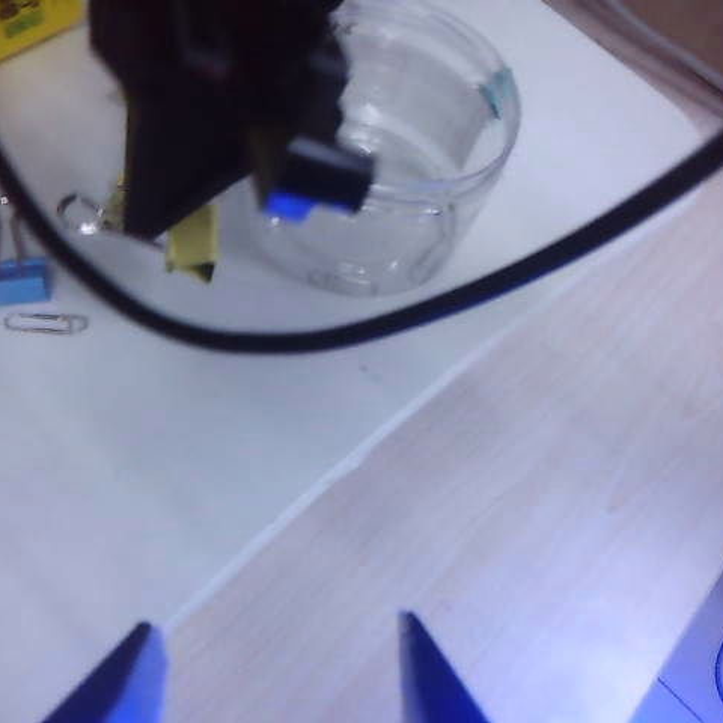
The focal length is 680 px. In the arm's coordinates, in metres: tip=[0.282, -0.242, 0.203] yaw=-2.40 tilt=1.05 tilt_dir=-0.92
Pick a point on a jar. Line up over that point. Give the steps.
Jar: at (440, 151)
Going straight down, the gripper lands at: (240, 711)
Offset right in the picture ≈ 0.071 m
Offset up in the picture ≈ 0.244 m
Picture right, in the arm's axes = (cos(yaw), sin(yaw)) = (cos(-2.40), sin(-2.40)) = (-0.737, -0.675)
Picture up, in the arm's axes = (-sin(yaw), cos(yaw)) = (0.675, -0.737)
Move = offset right × picture right + offset up × picture up = 0.071 × (-0.737, -0.675) + 0.244 × (0.675, -0.737) = (0.112, -0.228) m
New position = tip + move = (0.282, -0.242) + (0.112, -0.228) = (0.394, -0.470) m
Distance to move = √(0.112² + (-0.228)²) = 0.254 m
Lined up already (within 0.02 m)? 0.254 ≥ 0.02, so no
